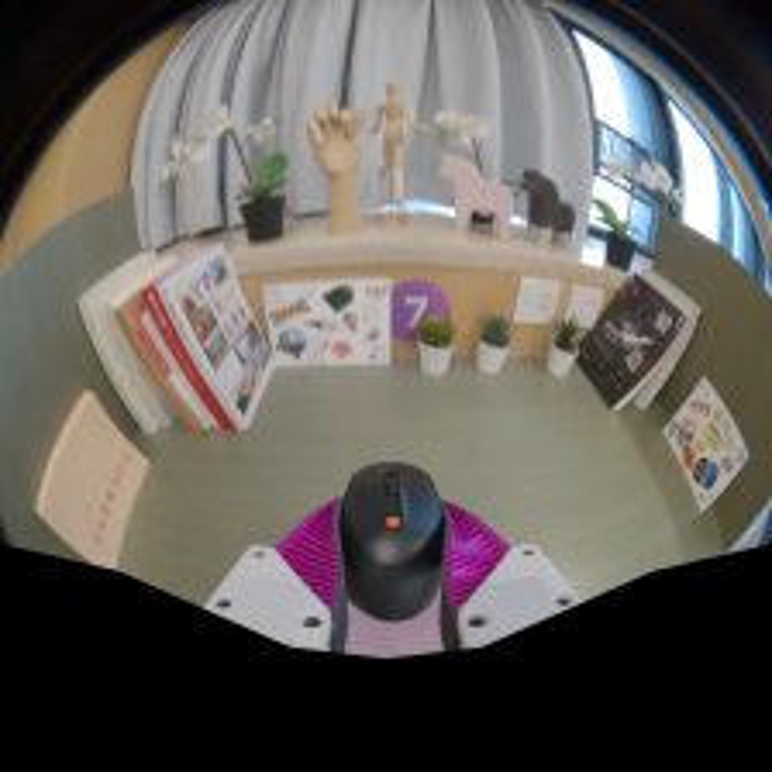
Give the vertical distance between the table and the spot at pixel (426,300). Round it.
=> 11 centimetres
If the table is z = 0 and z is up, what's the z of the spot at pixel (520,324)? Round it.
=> 7 centimetres
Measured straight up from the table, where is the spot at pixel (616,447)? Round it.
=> 0 centimetres
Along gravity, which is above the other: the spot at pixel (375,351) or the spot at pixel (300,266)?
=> the spot at pixel (300,266)
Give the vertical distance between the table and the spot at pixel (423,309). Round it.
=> 10 centimetres
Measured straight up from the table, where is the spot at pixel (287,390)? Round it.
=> 0 centimetres
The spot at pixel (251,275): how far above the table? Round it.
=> 17 centimetres
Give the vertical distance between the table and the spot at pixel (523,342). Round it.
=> 3 centimetres
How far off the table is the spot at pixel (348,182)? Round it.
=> 31 centimetres
